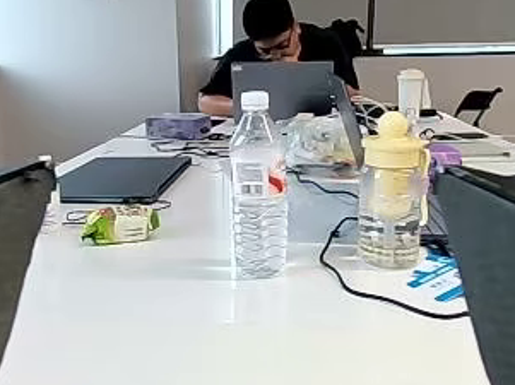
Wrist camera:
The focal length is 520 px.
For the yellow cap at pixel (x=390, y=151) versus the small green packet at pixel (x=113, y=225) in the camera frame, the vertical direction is up.
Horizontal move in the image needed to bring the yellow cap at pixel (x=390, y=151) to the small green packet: left.
